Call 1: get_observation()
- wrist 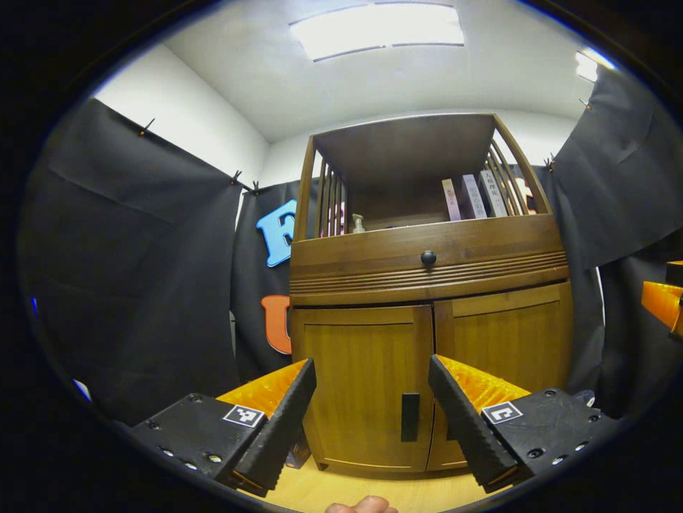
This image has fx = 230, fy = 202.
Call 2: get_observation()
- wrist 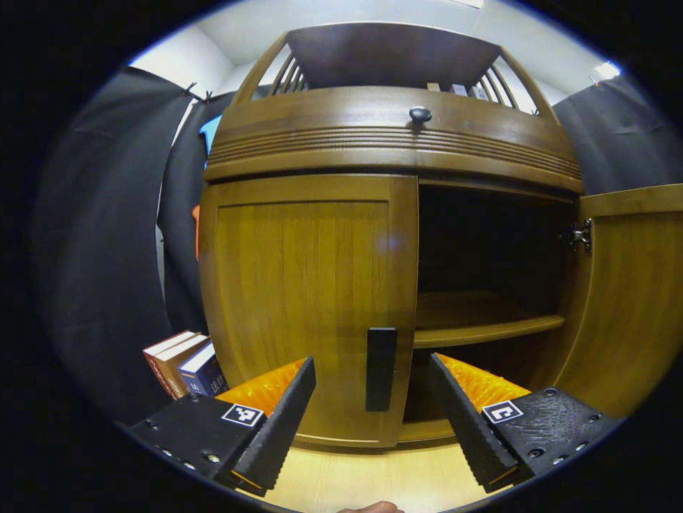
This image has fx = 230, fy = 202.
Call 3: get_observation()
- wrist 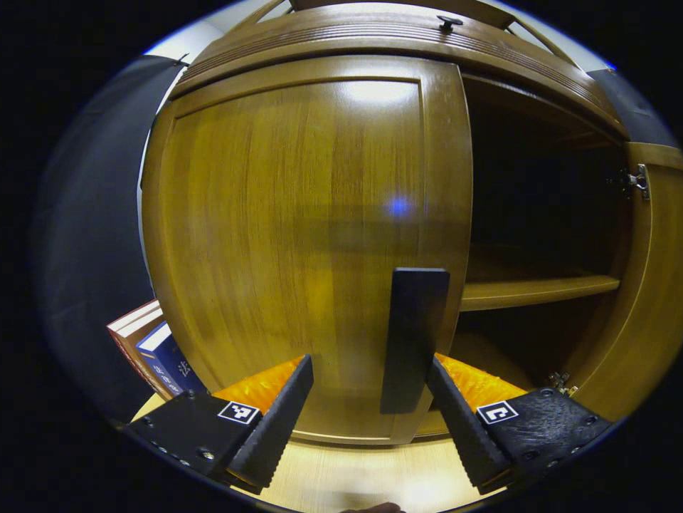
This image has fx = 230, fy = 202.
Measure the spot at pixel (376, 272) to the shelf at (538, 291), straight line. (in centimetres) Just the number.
13.5
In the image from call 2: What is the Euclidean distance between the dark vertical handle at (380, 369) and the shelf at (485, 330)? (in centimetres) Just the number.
13.9
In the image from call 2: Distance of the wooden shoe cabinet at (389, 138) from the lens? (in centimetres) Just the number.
21.2
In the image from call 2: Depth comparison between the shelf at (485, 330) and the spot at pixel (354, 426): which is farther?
spot at pixel (354, 426)
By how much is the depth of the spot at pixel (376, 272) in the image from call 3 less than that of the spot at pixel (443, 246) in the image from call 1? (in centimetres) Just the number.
20.7
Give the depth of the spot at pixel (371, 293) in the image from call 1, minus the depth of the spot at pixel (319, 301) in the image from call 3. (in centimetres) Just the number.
21.6
